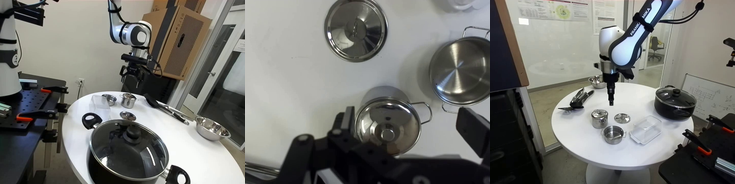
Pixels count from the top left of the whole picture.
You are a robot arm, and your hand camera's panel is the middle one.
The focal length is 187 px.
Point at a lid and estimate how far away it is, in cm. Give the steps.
Position in the image: (395, 115)
Edge pixels: (359, 110), (418, 137)
Size in the image = √((418 - 359)² + (137 - 110)²) = 65 px
Real size ≈ 9.2 cm
Distance = focal length × real size / size in the image = 187 × 9.2 / 65 = 26.5 cm
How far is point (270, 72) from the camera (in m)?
0.331
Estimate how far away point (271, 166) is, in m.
0.391
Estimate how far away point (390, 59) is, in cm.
31.1
